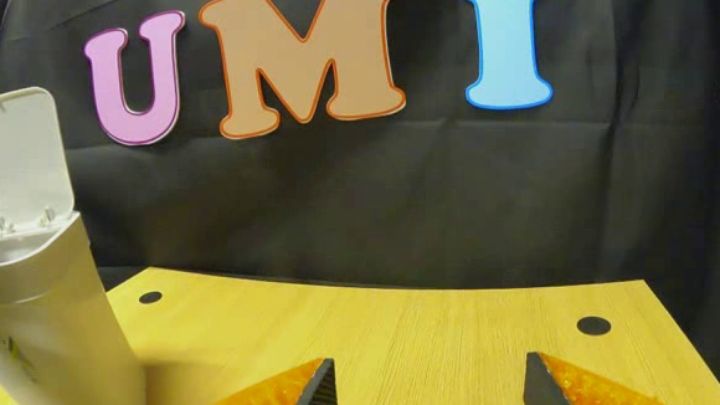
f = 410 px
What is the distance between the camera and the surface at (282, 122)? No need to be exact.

30 inches.

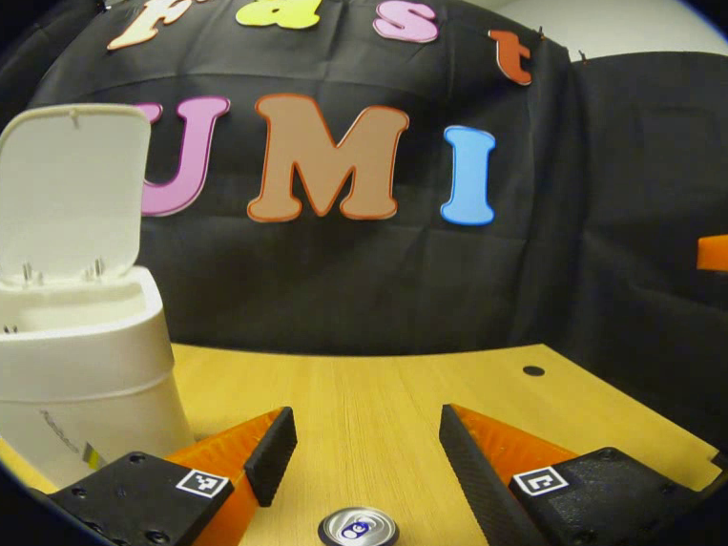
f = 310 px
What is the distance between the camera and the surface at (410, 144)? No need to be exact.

24 inches.

